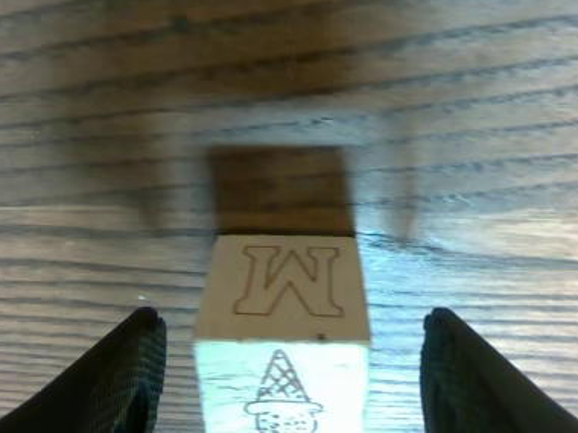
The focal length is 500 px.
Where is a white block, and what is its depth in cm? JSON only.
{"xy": [282, 321], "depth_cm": 8.5}
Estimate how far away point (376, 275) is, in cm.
11.2
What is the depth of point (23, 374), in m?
0.134
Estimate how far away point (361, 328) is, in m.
0.083
